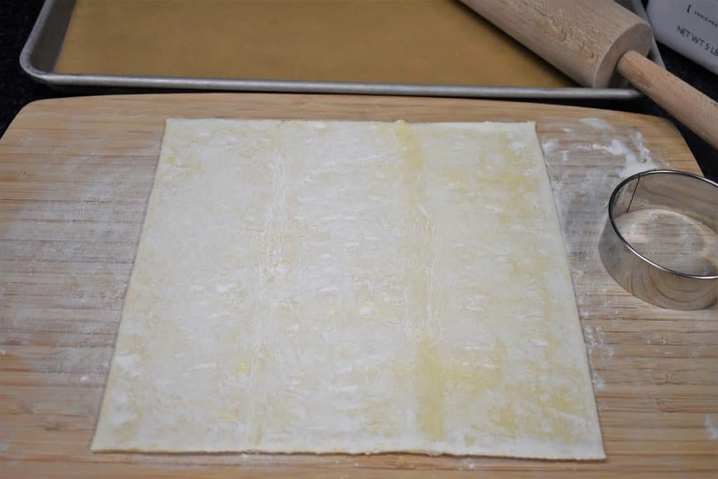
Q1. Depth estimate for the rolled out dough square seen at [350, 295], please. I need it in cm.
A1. 58.1 cm

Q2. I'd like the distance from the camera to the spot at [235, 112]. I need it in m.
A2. 0.675 m

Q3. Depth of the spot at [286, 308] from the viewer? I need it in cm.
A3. 57.5 cm

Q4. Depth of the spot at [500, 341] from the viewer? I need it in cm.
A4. 56.4 cm

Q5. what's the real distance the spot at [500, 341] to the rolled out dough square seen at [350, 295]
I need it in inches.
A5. 3.4 in

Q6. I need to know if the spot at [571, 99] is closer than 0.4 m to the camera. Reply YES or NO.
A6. NO

